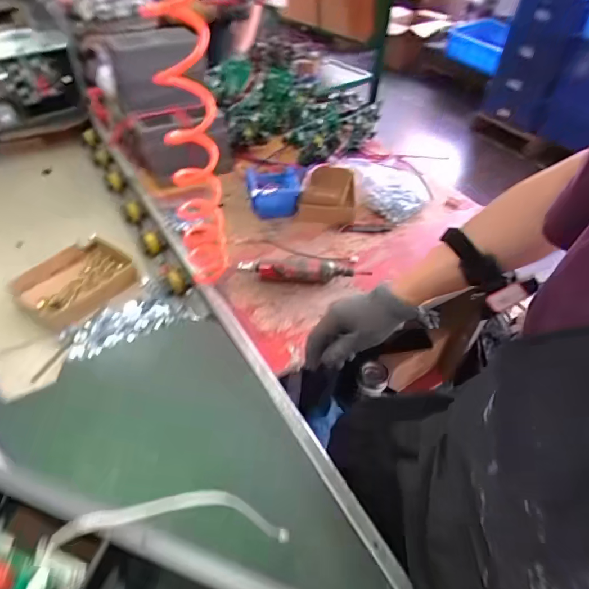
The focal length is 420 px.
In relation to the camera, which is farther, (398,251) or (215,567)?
(398,251)

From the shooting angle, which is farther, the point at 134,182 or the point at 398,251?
the point at 134,182

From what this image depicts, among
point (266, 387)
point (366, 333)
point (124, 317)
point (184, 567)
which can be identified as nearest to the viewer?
point (184, 567)

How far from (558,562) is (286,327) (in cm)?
56.9

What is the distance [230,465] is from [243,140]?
93.7 centimetres

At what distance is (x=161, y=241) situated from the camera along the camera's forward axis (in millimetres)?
930

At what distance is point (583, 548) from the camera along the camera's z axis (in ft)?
0.673

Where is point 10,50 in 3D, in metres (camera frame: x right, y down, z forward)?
(-0.893, -0.765, 1.331)

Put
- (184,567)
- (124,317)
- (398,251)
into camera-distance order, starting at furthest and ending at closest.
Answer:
(398,251), (124,317), (184,567)

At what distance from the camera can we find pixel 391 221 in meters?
1.027

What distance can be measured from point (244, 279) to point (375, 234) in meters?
0.338

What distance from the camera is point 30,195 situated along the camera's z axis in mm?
1162

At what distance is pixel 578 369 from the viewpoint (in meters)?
0.217

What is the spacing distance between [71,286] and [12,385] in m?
0.208

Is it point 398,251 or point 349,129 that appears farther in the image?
point 349,129

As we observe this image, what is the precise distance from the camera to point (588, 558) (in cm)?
20.2

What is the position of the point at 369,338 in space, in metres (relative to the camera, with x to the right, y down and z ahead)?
(0.088, 0.053, 0.501)

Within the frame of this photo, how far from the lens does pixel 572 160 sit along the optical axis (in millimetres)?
412

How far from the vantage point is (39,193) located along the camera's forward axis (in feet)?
3.866

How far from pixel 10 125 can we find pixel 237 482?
1.287m

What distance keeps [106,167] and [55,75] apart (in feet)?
1.184

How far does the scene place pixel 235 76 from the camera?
5.160ft

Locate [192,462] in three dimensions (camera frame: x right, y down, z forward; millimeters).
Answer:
(-138, 228, 568)
